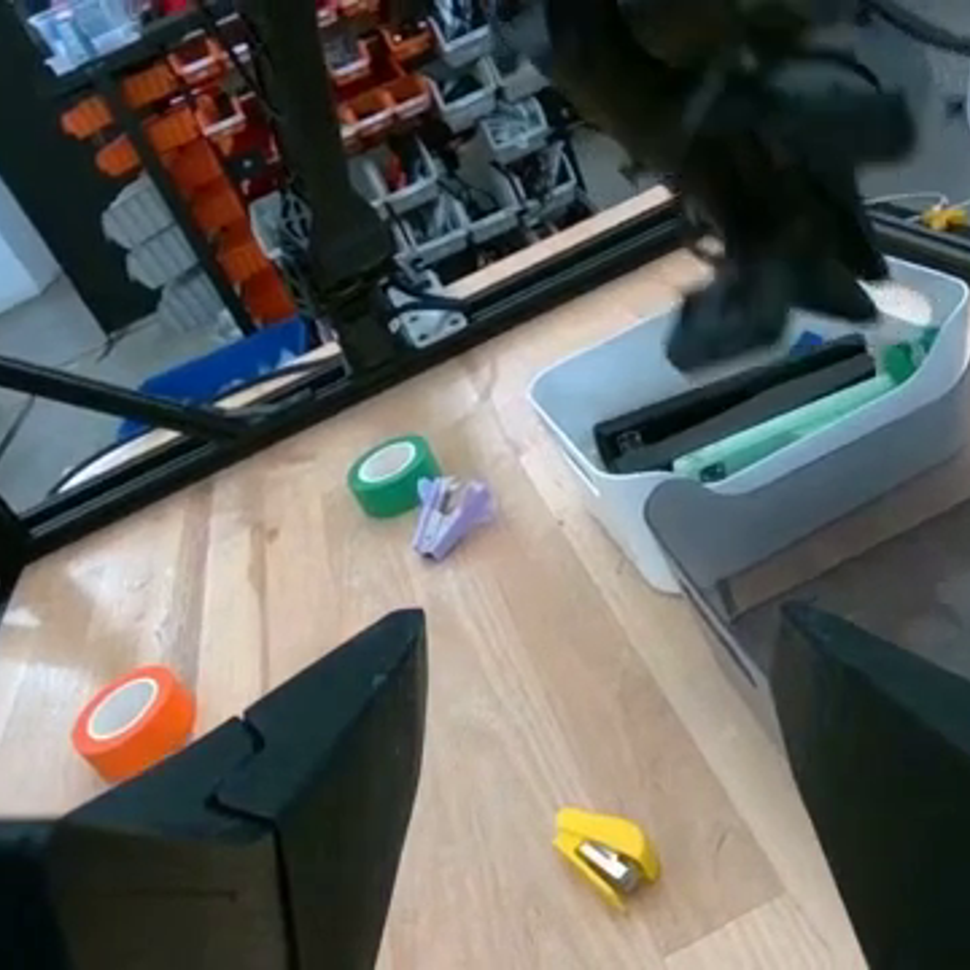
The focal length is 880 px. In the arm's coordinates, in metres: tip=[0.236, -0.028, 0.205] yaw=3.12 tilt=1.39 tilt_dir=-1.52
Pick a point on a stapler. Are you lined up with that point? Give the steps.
Stapler: at (607, 855)
Spot straight below the gripper: below the picture
Error right in the picture: about -0.054 m
Error up in the picture: about 0.113 m
Picture right, in the arm's axes = (cos(yaw), sin(yaw)) = (cos(3.12), sin(3.12)) = (-1.000, 0.022)
Picture up, in the arm's axes = (-sin(yaw), cos(yaw)) = (-0.022, -1.000)
Move = error right * picture right + error up * picture up = -0.054 * (-1.000, 0.022) + 0.113 * (-0.022, -1.000) = (0.052, -0.114) m
New position = tip + move = (0.236, -0.028) + (0.052, -0.114) = (0.288, -0.142) m
Length of the move = sqrt(0.052^2 + (-0.114)^2) = 0.125 m
Lined up (within 0.02 m)? 0.125 >= 0.02, so no
